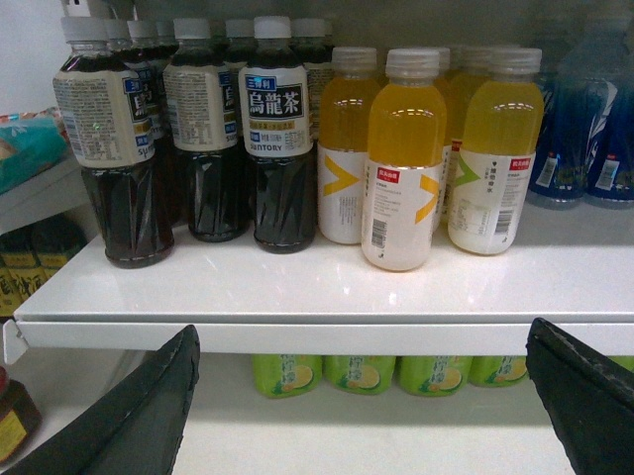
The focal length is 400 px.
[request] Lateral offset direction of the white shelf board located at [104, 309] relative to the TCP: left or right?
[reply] left
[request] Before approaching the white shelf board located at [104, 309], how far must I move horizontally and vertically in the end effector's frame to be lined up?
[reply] 0.196m to the left; 0.142m down
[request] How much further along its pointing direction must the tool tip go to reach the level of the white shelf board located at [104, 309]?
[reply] about 0.181m
